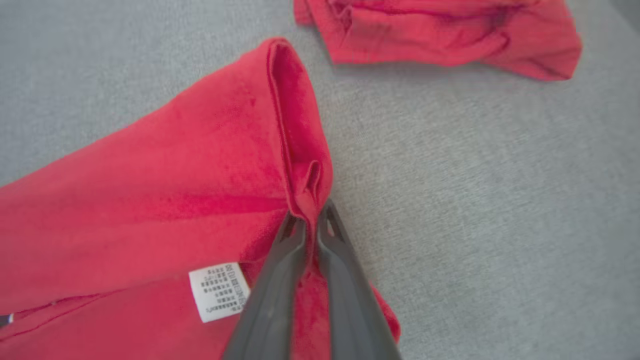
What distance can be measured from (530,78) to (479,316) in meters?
0.141

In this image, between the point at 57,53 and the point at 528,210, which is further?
the point at 57,53

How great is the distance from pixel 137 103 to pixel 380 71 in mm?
154

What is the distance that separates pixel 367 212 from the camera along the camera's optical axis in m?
0.130

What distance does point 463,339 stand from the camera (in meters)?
0.120

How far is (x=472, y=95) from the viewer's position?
14.0 cm

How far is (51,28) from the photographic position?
0.615 feet

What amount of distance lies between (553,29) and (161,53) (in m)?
0.229

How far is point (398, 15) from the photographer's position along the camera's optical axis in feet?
0.365

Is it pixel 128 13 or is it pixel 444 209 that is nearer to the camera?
pixel 444 209

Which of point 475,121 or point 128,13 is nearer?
point 475,121

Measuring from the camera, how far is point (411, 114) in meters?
0.139

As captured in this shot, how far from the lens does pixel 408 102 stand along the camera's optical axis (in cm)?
14.1

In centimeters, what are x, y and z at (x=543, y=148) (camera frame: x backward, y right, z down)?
(-13.2, 12.5, -2.8)

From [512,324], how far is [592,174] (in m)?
0.094

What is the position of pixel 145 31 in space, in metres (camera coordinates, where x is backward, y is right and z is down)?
(-0.171, -0.125, -0.121)

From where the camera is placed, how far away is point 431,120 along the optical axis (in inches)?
5.43
